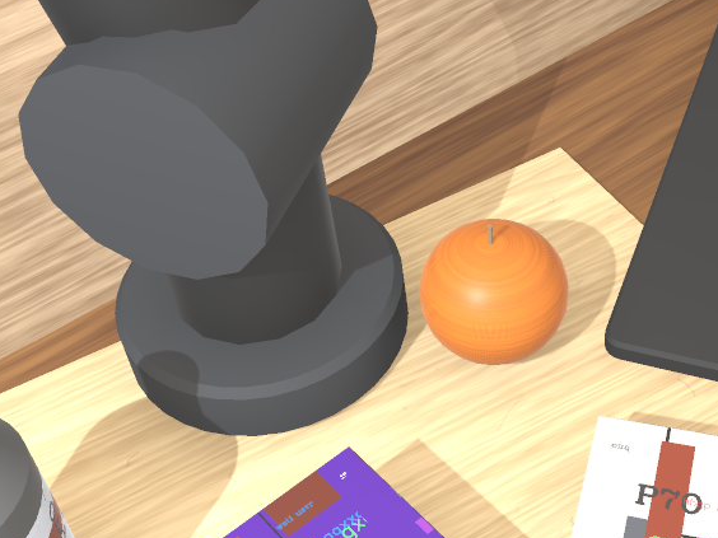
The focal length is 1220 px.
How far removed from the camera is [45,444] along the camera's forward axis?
1.910ft

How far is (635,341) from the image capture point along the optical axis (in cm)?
56.7

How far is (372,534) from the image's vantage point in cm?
46.9

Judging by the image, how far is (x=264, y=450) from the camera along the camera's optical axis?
564 mm

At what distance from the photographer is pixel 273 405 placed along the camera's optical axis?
55.0 cm

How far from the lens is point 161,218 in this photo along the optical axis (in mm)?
489

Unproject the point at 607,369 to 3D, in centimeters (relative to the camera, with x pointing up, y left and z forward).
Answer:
(-4.7, -11.7, 57.3)

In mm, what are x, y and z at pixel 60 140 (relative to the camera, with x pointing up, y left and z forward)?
(50, 117, 477)

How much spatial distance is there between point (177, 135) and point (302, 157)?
56mm

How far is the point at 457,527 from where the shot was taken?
0.522 m

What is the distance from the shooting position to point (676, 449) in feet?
1.645

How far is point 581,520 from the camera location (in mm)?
483

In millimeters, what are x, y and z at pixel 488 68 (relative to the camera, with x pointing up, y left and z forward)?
(192, -123, 1162)

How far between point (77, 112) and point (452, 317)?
190mm
